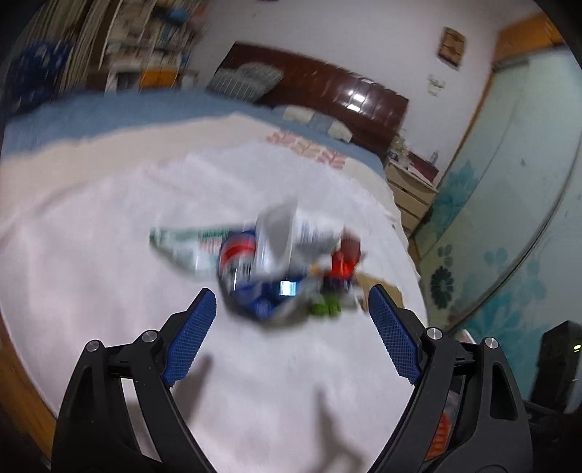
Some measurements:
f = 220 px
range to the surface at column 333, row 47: 1534 mm
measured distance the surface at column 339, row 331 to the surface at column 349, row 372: 46 mm
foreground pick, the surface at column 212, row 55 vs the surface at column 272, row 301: the surface at column 272, row 301
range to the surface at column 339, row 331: 212 mm
